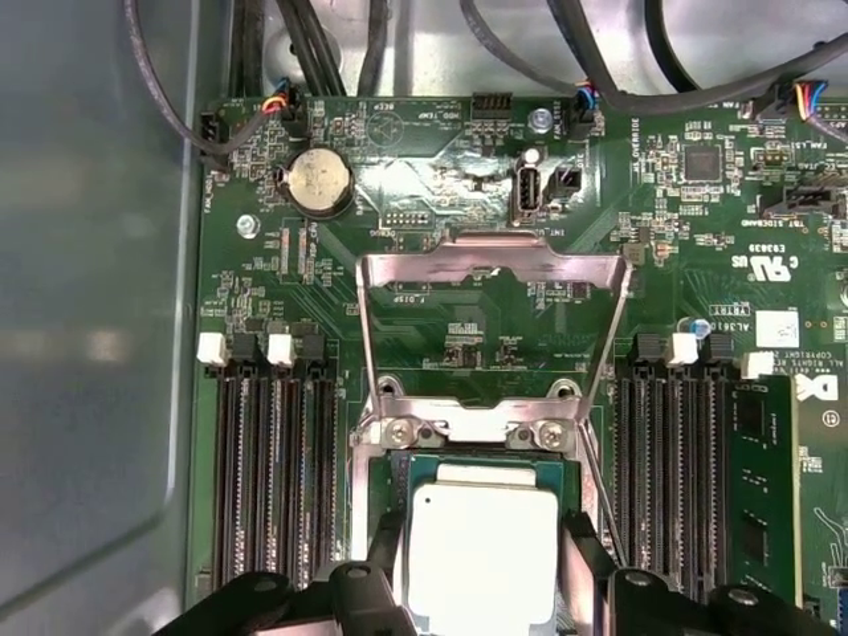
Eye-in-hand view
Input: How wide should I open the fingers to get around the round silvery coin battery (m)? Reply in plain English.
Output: Roughly 0.022 m.
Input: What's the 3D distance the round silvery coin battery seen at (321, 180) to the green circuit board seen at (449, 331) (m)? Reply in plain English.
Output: About 0.063 m apart.
